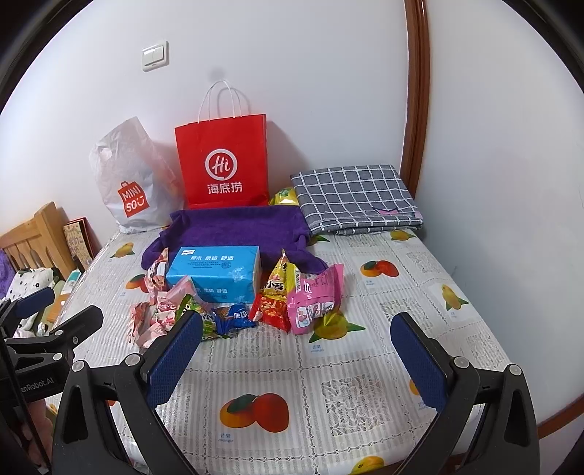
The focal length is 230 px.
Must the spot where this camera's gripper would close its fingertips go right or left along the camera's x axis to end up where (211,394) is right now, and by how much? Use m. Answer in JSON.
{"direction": "left", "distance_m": 0.109}

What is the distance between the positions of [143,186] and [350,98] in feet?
2.085

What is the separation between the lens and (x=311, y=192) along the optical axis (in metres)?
0.596

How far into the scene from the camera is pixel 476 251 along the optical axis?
1.452ft

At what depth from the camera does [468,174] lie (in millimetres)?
436

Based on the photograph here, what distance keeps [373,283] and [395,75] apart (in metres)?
0.644

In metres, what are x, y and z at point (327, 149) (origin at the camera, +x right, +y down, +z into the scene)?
(0.093, -0.303, 0.639)

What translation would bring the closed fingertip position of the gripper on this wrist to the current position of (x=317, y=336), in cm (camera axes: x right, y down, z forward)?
(2.9, 9.1, 17.9)

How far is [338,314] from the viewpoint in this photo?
343mm

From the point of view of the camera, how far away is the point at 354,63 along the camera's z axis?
48.0 cm

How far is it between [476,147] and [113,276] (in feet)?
3.071

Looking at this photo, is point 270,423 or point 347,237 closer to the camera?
point 270,423

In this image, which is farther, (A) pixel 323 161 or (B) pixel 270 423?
(A) pixel 323 161

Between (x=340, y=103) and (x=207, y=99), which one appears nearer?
(x=207, y=99)

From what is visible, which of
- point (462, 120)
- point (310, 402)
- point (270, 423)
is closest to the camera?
point (270, 423)

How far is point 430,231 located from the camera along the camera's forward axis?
25.07 inches

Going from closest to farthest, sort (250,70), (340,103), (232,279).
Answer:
1. (232,279)
2. (250,70)
3. (340,103)

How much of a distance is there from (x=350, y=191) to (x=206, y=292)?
470 mm

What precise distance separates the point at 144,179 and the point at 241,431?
1.889 feet

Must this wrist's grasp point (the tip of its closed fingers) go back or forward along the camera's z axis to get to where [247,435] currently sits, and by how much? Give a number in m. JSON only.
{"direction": "forward", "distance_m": 0.057}

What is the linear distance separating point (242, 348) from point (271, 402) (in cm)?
8.9

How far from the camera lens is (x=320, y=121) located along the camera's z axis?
587mm

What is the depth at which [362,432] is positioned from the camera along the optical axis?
7.43 inches

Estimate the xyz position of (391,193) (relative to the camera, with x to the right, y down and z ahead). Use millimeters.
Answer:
(285, -165, 622)

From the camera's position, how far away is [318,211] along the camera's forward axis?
0.541 meters

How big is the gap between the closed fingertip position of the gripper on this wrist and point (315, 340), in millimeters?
199

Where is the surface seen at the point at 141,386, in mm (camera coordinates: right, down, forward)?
(-53, 47, 52)
